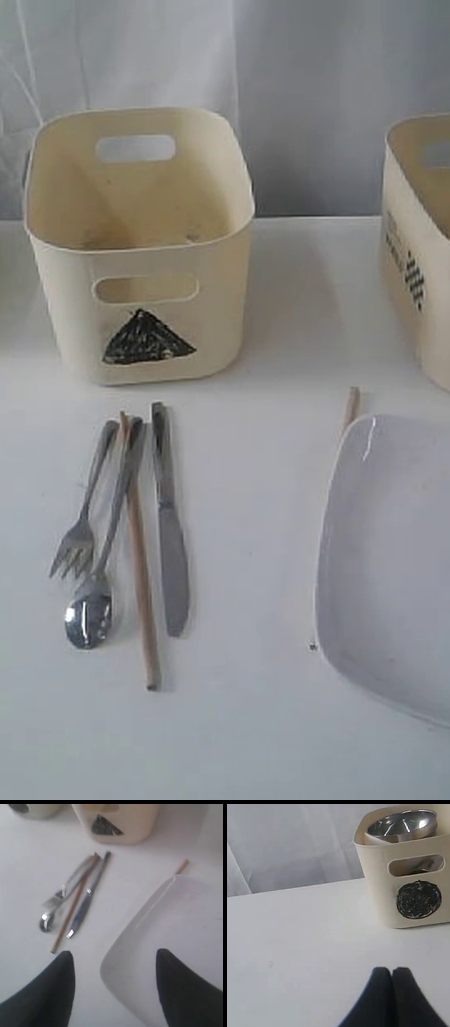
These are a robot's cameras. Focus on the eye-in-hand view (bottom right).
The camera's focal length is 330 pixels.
How much reach is still needed along the approach axis to get level with the circle bin at column 419, row 869, in inches? Answer in JSON. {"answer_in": 15.0}
Is it a move to the right to line the TCP up with the circle bin at column 419, row 869? Answer in JSON. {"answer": true}
